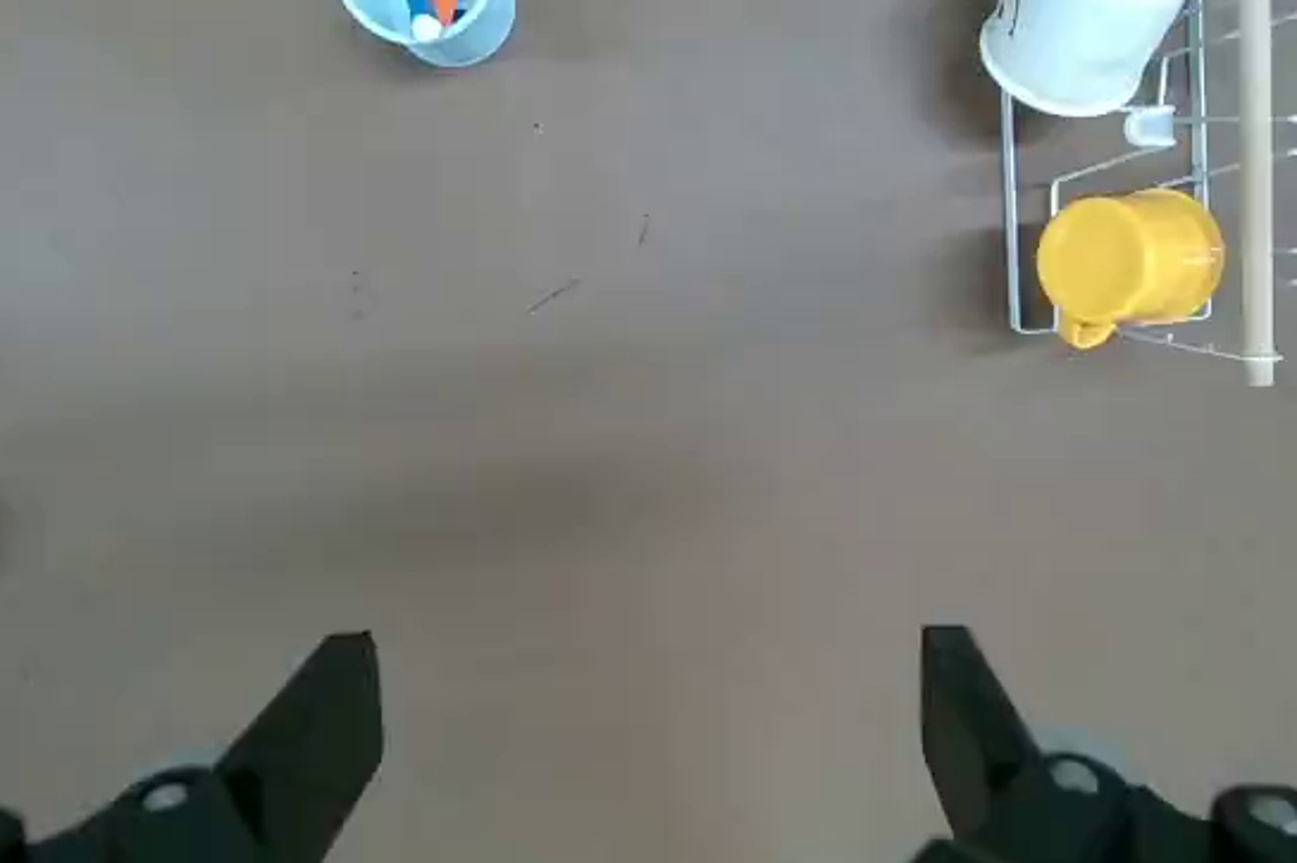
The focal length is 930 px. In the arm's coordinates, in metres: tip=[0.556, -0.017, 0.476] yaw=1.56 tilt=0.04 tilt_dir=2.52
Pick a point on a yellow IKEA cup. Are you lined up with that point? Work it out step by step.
Yellow IKEA cup: at (1121, 258)
Where the gripper would land: (682, 333)
Gap right in the picture: about 0.225 m
Gap up in the picture: about 0.052 m
Picture right, in the arm's axes = (cos(yaw), sin(yaw)) = (cos(1.56), sin(1.56)) = (0.011, 1.000)
Picture up, in the arm's axes = (-sin(yaw), cos(yaw)) = (-1.000, 0.011)
Move = gap right * picture right + gap up * picture up = 0.225 * (0.011, 1.000) + 0.052 * (-1.000, 0.011) = (-0.050, 0.226) m
Goal = tip + move = (0.556, -0.017) + (-0.050, 0.226) = (0.506, 0.209) m
Distance to move = sqrt((-0.050)^2 + 0.226^2) = 0.231 m
Lined up (within 0.02 m)? 0.231 >= 0.02, so no
